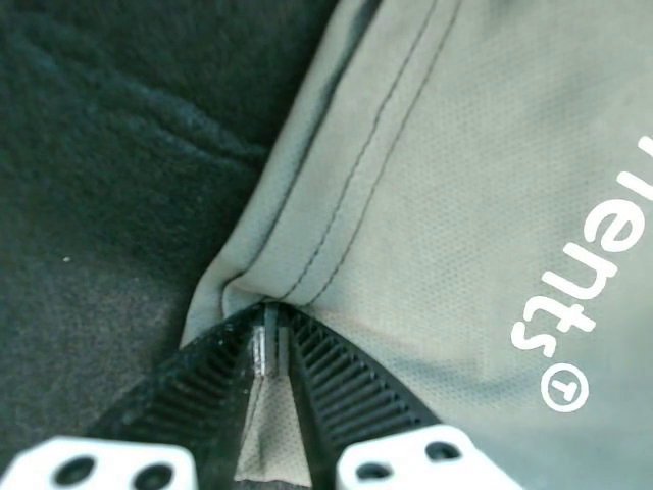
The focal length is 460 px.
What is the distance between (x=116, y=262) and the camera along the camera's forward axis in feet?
0.448

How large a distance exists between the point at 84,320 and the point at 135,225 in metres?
0.035

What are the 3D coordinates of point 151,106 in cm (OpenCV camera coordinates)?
(-4.8, -3.7, 12.7)

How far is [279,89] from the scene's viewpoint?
0.126m

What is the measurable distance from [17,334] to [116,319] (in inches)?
1.28

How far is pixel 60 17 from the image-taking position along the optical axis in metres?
0.123

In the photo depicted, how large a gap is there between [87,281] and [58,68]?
0.060m

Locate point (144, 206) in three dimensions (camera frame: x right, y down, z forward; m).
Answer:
(-0.052, -0.010, 0.133)

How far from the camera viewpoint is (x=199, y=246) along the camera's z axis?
0.135 meters

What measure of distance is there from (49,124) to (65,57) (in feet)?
0.061

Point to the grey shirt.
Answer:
(460, 205)

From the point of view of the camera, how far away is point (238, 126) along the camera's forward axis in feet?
0.420

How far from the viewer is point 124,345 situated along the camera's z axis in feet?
0.467

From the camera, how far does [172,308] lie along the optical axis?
0.458 feet

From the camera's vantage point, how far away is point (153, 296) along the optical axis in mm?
139
